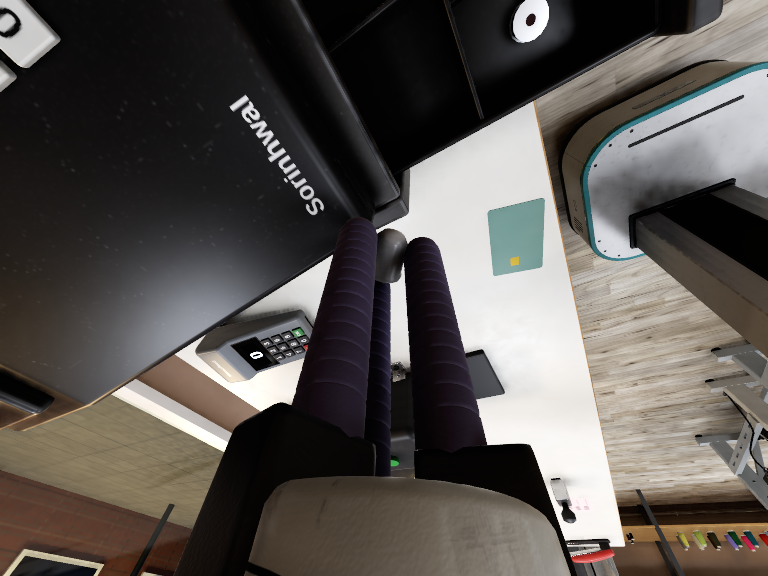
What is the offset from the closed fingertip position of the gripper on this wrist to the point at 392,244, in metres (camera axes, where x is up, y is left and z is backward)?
(0.001, -0.003, 0.017)

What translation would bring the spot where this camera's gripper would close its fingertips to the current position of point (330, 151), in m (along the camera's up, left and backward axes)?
(0.056, 0.029, -0.013)

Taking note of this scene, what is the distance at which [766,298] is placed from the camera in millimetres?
601

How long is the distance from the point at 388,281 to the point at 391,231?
0.075 feet

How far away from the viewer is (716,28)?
0.831 metres

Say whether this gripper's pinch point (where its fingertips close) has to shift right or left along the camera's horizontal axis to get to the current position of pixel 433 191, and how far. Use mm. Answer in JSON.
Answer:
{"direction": "right", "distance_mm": 49}

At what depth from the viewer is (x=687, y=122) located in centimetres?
76.7

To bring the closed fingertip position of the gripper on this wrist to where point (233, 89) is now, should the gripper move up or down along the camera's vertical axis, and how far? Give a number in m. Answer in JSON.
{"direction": "up", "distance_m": 0.070}

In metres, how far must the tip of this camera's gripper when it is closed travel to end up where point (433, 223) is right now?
0.180

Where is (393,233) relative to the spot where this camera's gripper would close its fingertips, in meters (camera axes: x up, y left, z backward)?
(0.006, -0.004, 0.014)

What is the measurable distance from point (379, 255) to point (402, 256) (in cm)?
1.1

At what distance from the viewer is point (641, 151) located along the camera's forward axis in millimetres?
820

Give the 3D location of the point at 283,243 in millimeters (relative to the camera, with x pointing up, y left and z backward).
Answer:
(26, 58, -164)

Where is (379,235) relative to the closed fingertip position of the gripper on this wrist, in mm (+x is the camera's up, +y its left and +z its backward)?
(5, 3, 14)

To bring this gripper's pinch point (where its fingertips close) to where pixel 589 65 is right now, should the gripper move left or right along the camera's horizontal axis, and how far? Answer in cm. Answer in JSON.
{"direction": "right", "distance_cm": 11.6}

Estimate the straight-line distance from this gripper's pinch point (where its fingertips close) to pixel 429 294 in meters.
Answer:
0.049

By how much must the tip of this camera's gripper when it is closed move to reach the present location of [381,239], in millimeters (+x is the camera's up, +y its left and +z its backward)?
(3, 2, 15)

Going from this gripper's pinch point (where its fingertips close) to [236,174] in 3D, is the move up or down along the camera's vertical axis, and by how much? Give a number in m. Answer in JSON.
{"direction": "up", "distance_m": 0.039}

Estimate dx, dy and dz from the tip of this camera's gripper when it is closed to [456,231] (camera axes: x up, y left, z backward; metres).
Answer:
(0.043, -0.078, -0.168)

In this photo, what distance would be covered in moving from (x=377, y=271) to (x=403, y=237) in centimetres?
1.9
